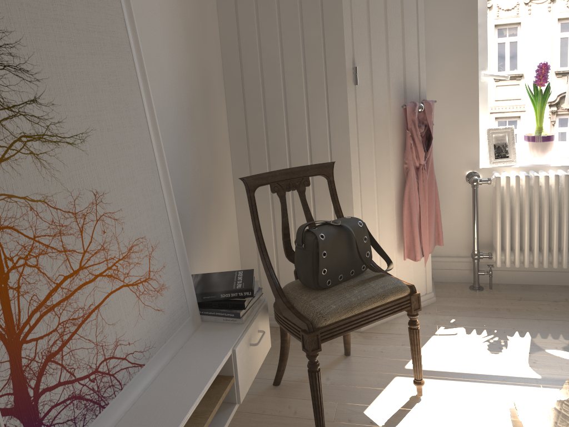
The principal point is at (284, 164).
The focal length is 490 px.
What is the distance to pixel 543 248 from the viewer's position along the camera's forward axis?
8.83 ft

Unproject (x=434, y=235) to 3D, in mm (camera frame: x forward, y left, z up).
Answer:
(2646, -808, -385)

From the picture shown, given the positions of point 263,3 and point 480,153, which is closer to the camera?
point 263,3

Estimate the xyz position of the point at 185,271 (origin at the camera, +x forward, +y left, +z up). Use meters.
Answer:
(1.68, 0.34, -0.37)

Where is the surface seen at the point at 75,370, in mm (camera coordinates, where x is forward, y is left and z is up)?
(1130, 482, -475)

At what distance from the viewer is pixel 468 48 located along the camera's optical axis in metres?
2.73

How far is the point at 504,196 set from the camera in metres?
2.70

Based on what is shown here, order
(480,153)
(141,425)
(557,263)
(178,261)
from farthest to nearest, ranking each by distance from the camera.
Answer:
(480,153) > (557,263) > (178,261) > (141,425)

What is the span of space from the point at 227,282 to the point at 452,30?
189cm

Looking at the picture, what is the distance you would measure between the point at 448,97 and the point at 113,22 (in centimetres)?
196

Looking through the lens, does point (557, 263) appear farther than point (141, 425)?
Yes

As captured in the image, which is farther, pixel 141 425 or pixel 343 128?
pixel 343 128

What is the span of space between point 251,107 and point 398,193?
87 centimetres

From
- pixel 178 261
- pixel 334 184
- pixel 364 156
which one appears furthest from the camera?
pixel 364 156

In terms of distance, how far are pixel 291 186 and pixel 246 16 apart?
2.83ft

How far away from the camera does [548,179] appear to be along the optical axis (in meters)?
2.59

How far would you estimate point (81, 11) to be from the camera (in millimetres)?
1339

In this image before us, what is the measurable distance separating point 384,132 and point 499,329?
3.64ft

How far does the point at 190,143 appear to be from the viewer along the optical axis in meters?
2.05

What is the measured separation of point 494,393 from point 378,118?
4.18 feet

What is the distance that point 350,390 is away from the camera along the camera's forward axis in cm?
200

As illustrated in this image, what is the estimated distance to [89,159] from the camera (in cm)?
128

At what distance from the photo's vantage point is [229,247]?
2.43 meters
